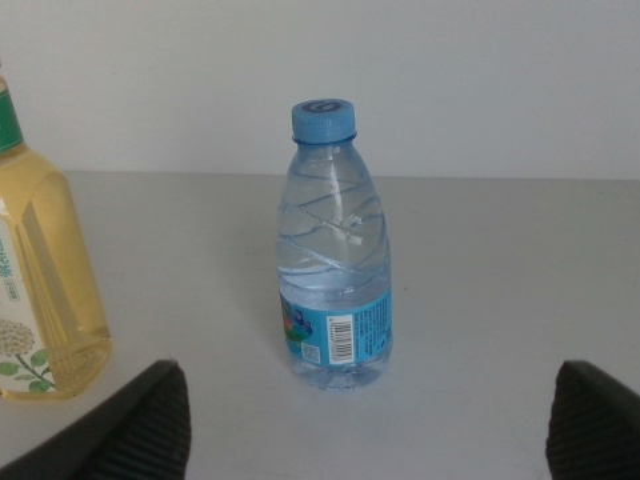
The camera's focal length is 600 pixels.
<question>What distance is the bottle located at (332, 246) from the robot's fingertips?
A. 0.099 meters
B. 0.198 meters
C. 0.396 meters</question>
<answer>B</answer>
